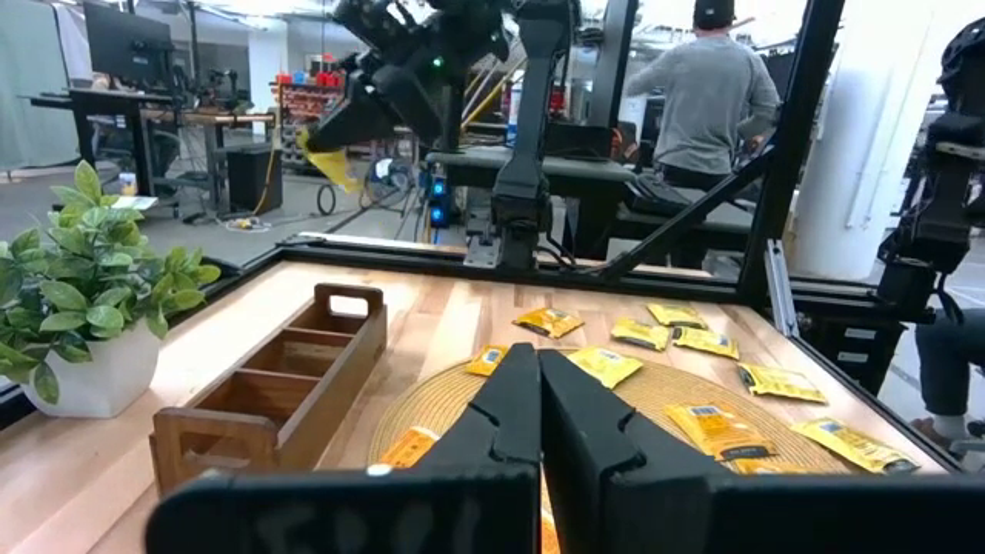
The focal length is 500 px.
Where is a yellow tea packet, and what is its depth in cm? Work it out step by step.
Pixel: (774, 382)
Edges: (742, 377), (819, 389)
Span in pixels = √((819 - 742)² + (389 - 377)²) = 78 px
Real span ≈ 8.2 cm
Distance = focal length × real span / span in pixels = 500 × 8.2 / 78 = 52.6 cm
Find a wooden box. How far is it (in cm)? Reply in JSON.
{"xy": [257, 423], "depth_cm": 29.8}
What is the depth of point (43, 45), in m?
3.85
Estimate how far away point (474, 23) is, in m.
0.43
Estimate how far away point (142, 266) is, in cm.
41.0
